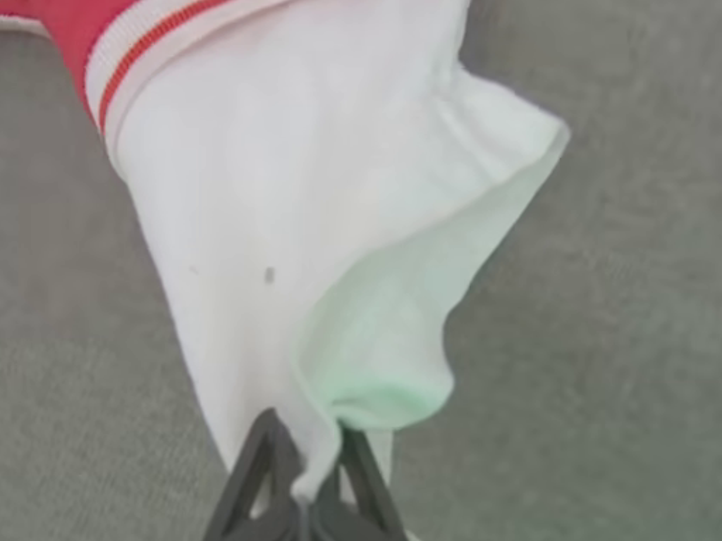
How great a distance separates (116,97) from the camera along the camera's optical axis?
5.74 inches

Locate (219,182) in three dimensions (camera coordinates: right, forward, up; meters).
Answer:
(-0.028, 0.138, 0.017)

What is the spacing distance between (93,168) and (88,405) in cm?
6.9

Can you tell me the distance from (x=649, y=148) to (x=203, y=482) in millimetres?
138

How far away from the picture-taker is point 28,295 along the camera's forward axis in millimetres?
198

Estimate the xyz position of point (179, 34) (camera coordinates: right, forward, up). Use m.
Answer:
(-0.039, 0.149, 0.050)

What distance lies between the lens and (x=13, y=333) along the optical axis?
19.7 centimetres

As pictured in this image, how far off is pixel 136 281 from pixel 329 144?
0.259 ft

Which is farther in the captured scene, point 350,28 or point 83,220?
point 83,220

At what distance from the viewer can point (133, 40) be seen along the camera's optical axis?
5.83 inches

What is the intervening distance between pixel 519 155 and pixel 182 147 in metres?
0.070

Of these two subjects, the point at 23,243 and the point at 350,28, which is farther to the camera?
the point at 23,243

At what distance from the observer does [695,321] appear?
0.167 meters

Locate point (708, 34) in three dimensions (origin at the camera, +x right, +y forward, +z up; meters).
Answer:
(0.084, 0.182, 0.057)

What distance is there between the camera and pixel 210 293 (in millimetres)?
130

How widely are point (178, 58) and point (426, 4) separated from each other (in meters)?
0.057

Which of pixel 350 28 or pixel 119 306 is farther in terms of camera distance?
pixel 119 306

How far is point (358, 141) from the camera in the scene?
14.5cm

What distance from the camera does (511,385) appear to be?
0.558 ft

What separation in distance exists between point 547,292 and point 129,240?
113mm

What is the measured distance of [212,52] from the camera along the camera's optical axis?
0.151 m
